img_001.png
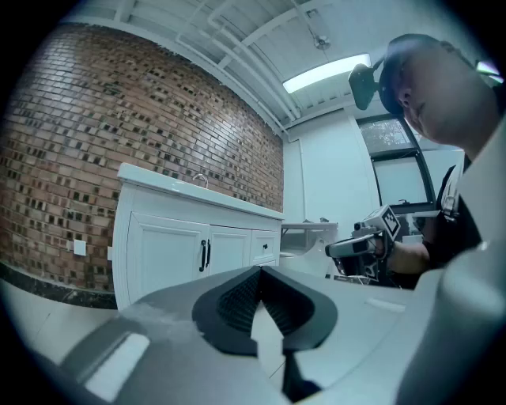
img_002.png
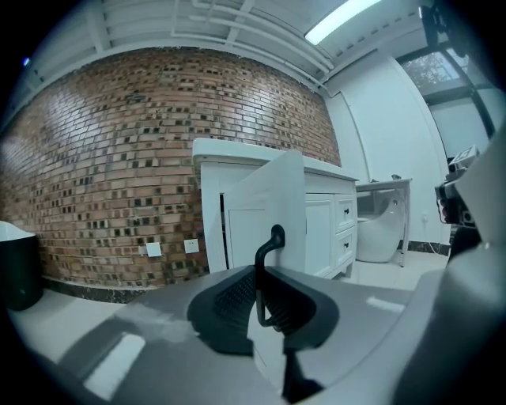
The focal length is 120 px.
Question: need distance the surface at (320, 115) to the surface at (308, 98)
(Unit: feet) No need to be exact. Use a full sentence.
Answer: The estimated distance from the surface at (308, 98) to the surface at (320, 115) is 1 foot.

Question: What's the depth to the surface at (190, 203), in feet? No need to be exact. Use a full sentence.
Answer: In this image, the depth of the surface at (190, 203) is roughly 2 feet.

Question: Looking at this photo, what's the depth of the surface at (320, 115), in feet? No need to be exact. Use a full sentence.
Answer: The distance between the lens and the surface at (320, 115) is 4 feet.

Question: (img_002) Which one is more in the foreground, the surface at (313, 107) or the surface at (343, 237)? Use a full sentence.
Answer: The nearer to the camera, of the surface at (313, 107) and the surface at (343, 237), is the surface at (343, 237).

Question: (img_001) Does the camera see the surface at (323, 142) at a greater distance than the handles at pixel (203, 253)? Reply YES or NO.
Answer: YES

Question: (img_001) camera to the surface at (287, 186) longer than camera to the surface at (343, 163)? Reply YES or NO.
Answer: YES

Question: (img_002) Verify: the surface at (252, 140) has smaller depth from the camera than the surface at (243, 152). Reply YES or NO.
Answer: NO

